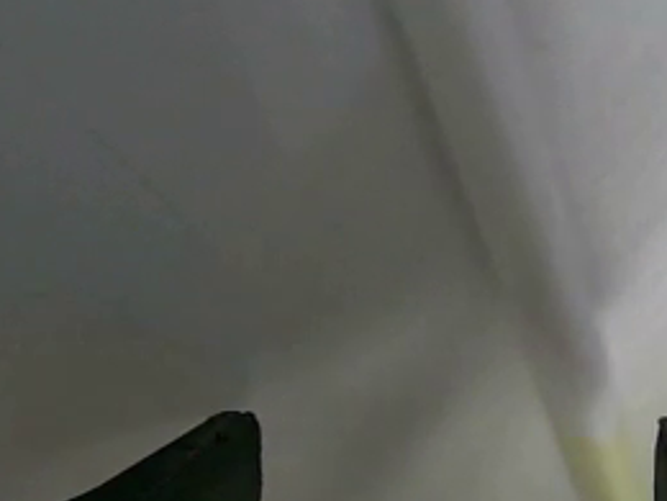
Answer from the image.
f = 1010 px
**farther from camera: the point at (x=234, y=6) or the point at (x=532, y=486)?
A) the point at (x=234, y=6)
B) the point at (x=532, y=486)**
B)

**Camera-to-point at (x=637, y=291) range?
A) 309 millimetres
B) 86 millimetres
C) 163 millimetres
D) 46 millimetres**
C)

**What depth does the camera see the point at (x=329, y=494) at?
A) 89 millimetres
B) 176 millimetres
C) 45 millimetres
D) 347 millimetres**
B)

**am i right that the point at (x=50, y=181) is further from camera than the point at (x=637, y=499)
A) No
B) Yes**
A)

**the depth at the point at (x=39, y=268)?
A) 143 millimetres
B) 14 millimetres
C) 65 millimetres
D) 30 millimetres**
A)

